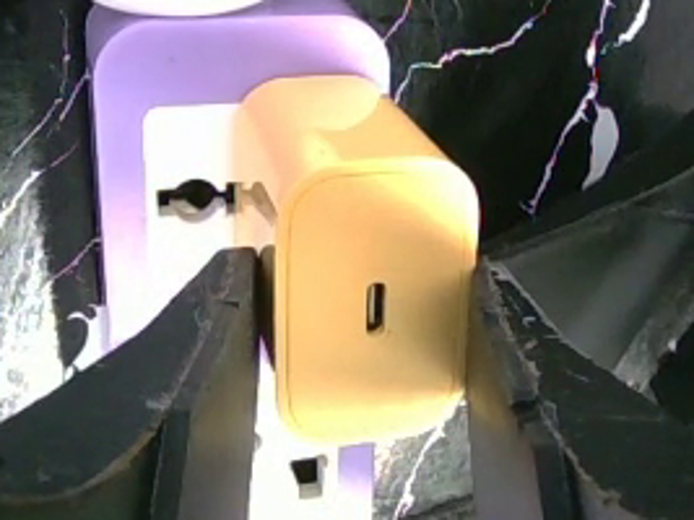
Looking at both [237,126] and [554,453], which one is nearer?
[554,453]

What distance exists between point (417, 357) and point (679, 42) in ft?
0.489

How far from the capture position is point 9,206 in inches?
7.70

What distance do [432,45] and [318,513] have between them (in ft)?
0.333

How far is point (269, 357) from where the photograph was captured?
14.2 cm

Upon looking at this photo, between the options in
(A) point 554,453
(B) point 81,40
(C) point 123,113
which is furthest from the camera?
(B) point 81,40

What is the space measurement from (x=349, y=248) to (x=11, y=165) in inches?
3.52

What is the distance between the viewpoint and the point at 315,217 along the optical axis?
0.426 feet

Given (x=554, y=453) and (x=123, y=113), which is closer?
(x=554, y=453)

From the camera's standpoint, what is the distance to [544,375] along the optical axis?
0.327 ft

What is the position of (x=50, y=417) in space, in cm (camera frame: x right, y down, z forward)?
(-2.5, 1.3, 8.7)

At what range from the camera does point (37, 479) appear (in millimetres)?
70

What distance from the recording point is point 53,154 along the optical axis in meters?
0.195

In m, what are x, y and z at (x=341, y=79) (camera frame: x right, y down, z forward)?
(-0.001, -0.029, 0.163)

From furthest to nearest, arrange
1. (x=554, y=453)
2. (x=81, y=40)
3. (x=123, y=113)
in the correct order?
(x=81, y=40)
(x=123, y=113)
(x=554, y=453)

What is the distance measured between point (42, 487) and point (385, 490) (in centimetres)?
20.2

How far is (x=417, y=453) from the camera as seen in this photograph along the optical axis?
0.860ft

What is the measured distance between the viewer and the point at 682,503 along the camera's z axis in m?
0.066

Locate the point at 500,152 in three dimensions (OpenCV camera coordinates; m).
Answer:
(0.036, -0.026, 0.239)

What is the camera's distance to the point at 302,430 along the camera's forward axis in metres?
0.141

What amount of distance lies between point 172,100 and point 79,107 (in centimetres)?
4.2
